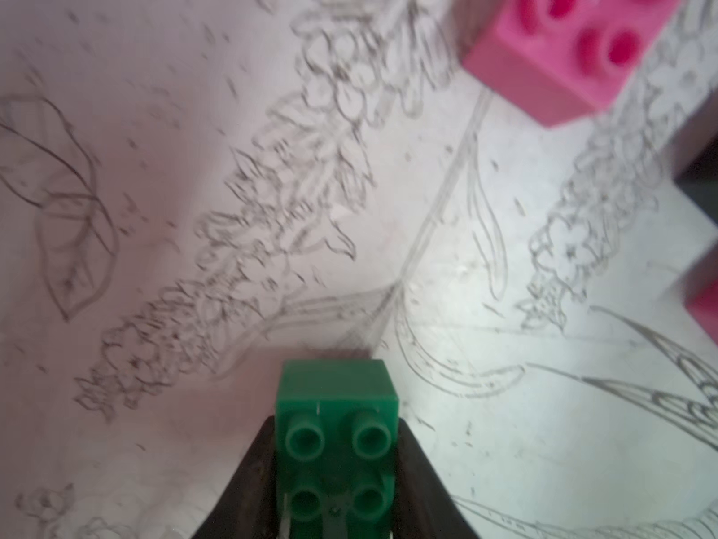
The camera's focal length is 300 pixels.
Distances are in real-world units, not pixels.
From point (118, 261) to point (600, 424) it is seventeen centimetres.
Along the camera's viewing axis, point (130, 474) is eleven centimetres out.
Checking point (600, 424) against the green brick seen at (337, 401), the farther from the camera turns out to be point (600, 424).
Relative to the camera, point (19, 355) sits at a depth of ten centimetres.
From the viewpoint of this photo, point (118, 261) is nine centimetres away.
